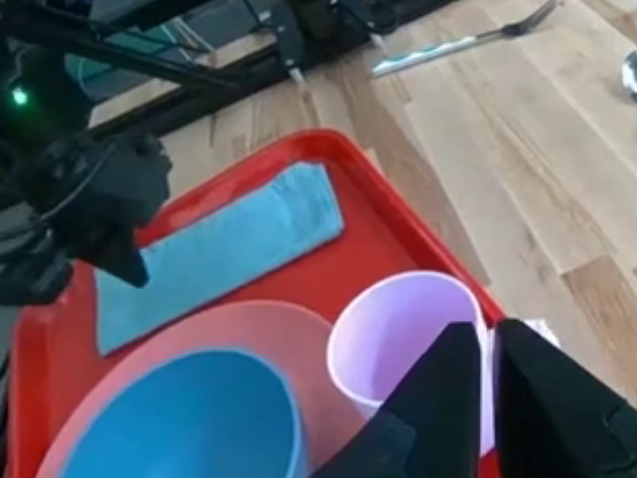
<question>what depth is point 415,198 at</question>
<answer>22.5 in</answer>
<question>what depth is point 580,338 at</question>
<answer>16.0 in</answer>
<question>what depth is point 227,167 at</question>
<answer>29.3 in</answer>
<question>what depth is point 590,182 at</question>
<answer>19.5 in</answer>
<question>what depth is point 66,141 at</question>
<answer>20.2 in</answer>
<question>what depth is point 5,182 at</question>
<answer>19.1 in</answer>
